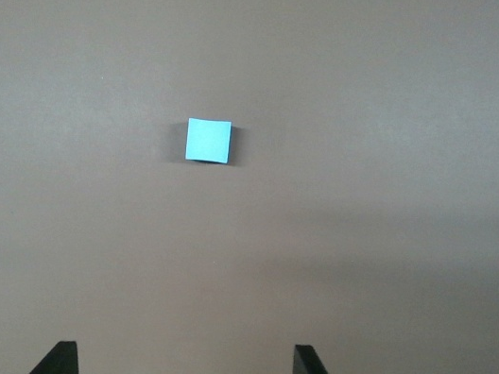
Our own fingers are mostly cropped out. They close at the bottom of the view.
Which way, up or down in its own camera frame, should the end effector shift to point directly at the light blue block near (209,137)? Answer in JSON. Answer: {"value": "up"}
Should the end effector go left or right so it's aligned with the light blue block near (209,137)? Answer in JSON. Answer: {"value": "right"}
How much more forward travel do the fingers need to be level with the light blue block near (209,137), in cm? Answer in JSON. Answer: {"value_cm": 38.5}
